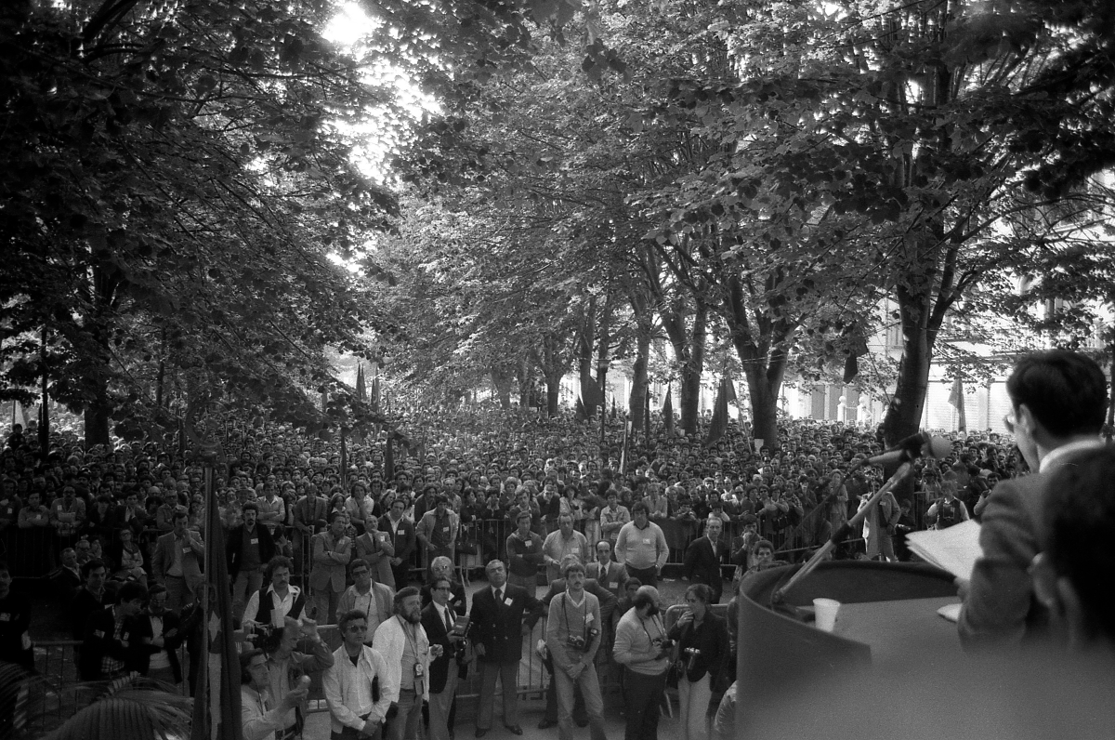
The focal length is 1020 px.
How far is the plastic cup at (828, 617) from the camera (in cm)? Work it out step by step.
Edges: (826, 598), (826, 631)
True span across the line of sight ≈ 8.3 cm
Span in the image = 631 - 598 = 33 px
Depth = focal length * true span / span in the image = 1020 * 8.3 / 33 = 256.5 cm
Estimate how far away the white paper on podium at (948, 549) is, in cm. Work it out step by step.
Edges: (908, 547), (981, 547)
True span across the line of sight ≈ 16.6 cm
Span in the image = 981 - 908 = 73 px
Depth = focal length * true span / span in the image = 1020 * 16.6 / 73 = 231.9 cm
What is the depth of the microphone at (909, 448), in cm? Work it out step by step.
Edges: (869, 458), (951, 448)
True span across the line of sight ≈ 21.6 cm
Span in the image = sqrt((951 - 869)^2 + (458 - 448)^2) = 83 px
Depth = focal length * true span / span in the image = 1020 * 21.6 / 83 = 265.4 cm
